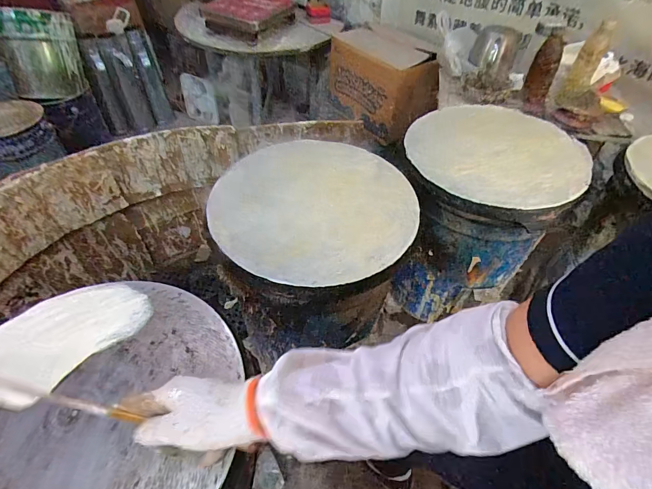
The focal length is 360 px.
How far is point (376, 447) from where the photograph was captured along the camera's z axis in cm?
33.4

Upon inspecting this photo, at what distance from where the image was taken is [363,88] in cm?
142.6

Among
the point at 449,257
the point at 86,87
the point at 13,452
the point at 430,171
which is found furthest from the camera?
the point at 86,87

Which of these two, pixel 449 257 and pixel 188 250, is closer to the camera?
pixel 449 257

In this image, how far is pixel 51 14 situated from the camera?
1.711 metres

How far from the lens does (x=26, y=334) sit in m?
0.492

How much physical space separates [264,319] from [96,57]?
2028 mm

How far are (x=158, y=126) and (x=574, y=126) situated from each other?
2.309 metres

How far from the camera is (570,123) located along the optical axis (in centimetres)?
105.4

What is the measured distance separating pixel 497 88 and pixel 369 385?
1102 mm

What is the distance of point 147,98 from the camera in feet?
7.321

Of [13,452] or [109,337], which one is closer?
[13,452]

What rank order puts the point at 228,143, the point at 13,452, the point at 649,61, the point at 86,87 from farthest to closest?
the point at 86,87 > the point at 649,61 > the point at 228,143 > the point at 13,452

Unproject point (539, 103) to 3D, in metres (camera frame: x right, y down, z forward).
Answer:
(0.662, -0.437, 1.103)

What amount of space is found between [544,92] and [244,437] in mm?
1266

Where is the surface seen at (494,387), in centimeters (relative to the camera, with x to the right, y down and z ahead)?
(13.5, 11.5, 28.5)

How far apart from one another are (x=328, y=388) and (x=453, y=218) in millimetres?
553

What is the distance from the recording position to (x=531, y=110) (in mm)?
1098

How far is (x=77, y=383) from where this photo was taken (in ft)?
1.481

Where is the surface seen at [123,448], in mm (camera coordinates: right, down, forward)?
(-233, 234, 408)

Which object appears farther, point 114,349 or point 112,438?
point 114,349

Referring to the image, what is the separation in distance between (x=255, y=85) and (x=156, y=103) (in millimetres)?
645

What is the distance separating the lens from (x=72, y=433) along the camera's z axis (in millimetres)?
419
